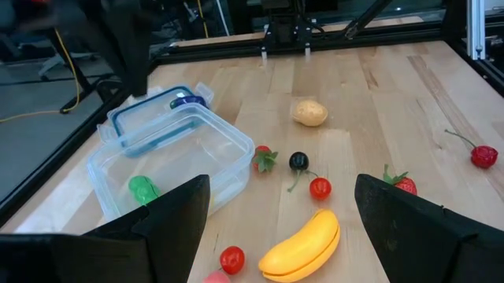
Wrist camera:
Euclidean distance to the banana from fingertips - 0.146 metres
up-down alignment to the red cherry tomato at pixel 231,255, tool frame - down: 0.130 metres
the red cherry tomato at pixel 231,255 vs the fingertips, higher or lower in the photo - lower
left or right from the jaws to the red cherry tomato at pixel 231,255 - left
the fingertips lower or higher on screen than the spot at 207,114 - lower
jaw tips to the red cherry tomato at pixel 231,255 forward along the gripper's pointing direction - 0.098 metres
